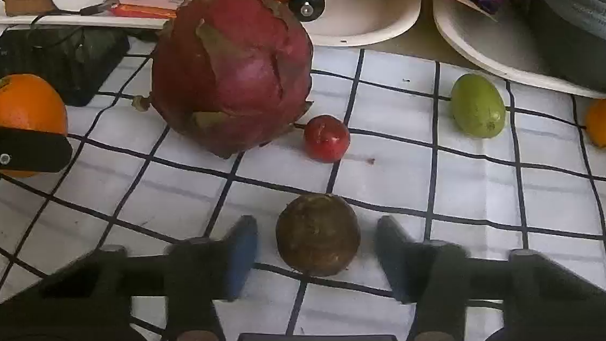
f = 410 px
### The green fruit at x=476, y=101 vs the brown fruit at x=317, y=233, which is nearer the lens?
That would be the brown fruit.

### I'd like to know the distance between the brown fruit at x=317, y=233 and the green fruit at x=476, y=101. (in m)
Looks like 0.11 m.

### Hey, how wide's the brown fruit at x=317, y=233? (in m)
roughly 0.03 m

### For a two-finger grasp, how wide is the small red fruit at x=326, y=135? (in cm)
2 cm

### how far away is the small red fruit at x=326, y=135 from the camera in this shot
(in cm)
The depth is 18 cm.

